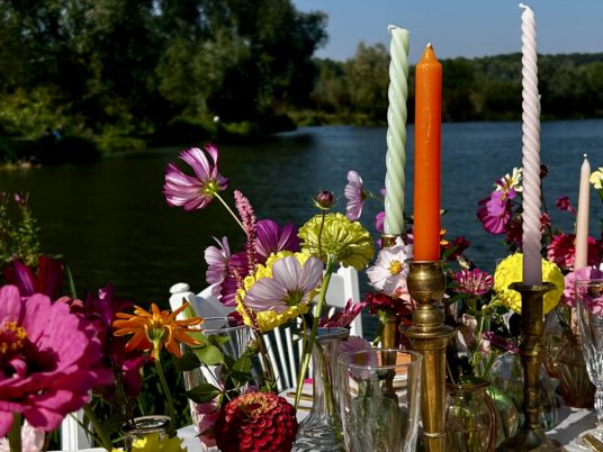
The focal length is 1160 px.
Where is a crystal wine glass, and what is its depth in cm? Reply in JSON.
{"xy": [379, 437], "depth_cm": 73.3}
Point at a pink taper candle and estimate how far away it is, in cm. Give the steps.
Location: (529, 151)
Endpoints: (527, 6), (531, 282)
Size in pixels = sqrt((531 - 527)^2 + (282 - 6)^2) = 276 px
True size: about 22.7 cm
Depth = focal length * true size / size in pixels = 1160 * 22.7 / 276 = 95.4 cm
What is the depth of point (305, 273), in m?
0.823
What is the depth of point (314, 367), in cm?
86.2
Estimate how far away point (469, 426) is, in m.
0.957
